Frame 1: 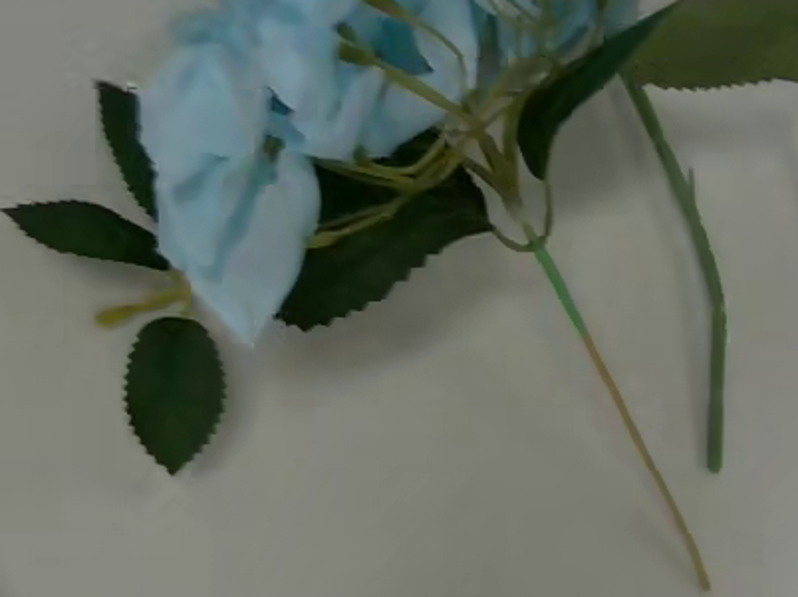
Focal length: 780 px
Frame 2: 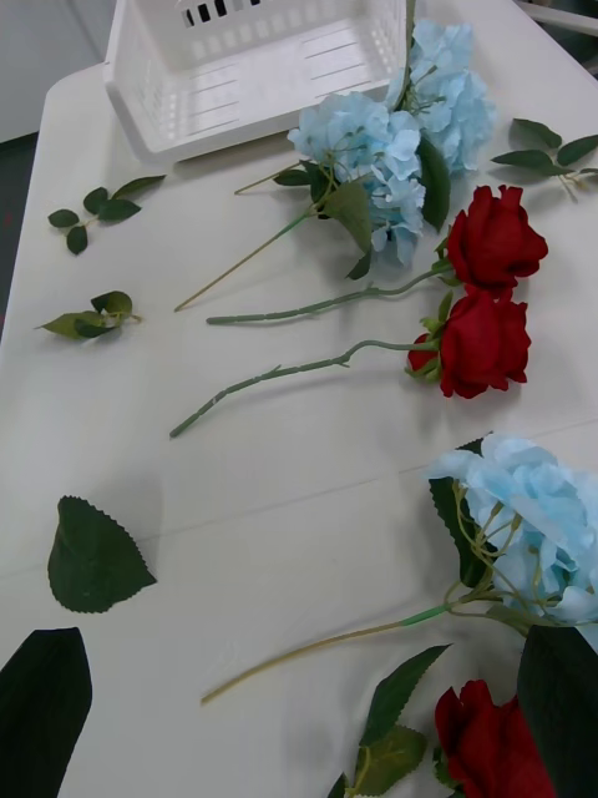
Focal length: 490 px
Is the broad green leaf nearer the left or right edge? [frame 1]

left

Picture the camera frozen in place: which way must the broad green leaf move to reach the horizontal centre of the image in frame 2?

right

